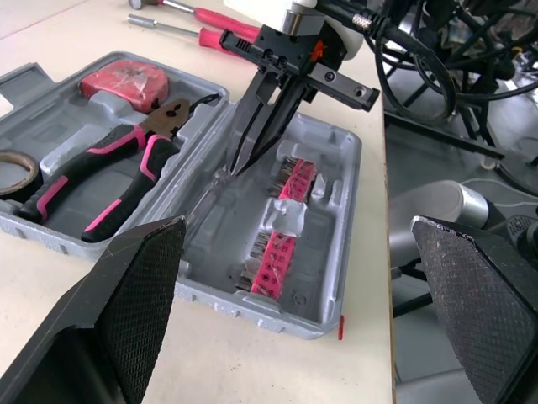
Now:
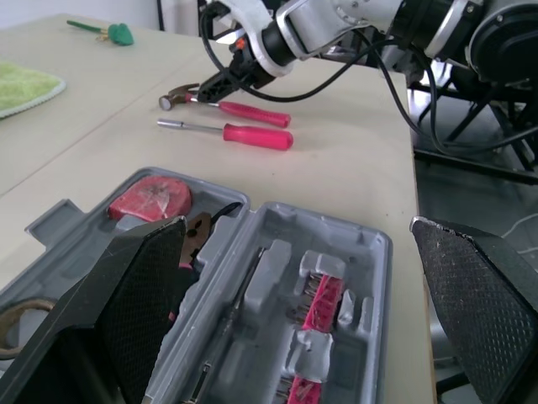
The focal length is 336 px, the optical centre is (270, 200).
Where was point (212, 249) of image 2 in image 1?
[192, 128]
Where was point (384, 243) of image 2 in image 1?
[354, 141]
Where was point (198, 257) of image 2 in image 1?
[178, 134]
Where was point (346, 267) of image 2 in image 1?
[319, 159]
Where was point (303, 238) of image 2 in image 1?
hidden
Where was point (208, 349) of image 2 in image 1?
[189, 207]
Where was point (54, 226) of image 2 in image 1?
[21, 88]
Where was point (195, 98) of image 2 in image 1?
[168, 1]
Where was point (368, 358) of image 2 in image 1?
[336, 225]
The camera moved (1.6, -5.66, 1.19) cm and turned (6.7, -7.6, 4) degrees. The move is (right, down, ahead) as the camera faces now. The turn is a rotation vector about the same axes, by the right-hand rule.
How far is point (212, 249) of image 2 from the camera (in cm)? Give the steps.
Match in image 1: (192, 128)
Lens distortion: small
With the camera's turn undone = (192, 128) rotated by (-6.7, 7.6, -4) degrees = (235, 173)
Disparity in y = 173 − 249 = -76 px
Pixels from centre = 173 − 200 = -27 px
Depth = (focal length × move down − pixels from centre × move ahead) ÷ disparity = (336 × (-5.66) − (-27) × 1.19) ÷ (-76) = (-1901.76 − (-32.13)) ÷ (-76) = -1869.63 ÷ (-76) = 24.6 cm
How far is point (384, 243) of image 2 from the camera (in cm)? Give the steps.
Match in image 1: (354, 141)
Lens distortion: small
With the camera's turn undone = (354, 141) rotated by (-6.7, 7.6, -4) degrees = (398, 172)
Disparity in y = 172 − 243 = -71 px
Pixels from centre = 172 − 200 = -28 px
Depth = (focal length × move down − pixels from centre × move ahead) ÷ disparity = (336 × (-5.66) − (-28) × 1.19) ÷ (-71) = (-1901.76 − (-33.32)) ÷ (-71) = -1868.44 ÷ (-71) = 26.3 cm
